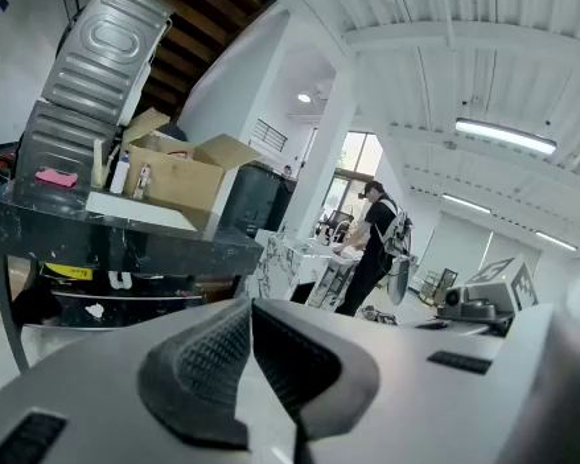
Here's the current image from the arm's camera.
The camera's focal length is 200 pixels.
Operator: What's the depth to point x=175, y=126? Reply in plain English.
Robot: The depth is 146 cm.
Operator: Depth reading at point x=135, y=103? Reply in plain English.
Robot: 78 cm.
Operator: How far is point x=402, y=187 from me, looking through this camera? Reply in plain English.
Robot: Approximately 514 cm.
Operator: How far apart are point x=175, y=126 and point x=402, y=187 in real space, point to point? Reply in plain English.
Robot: roughly 550 cm
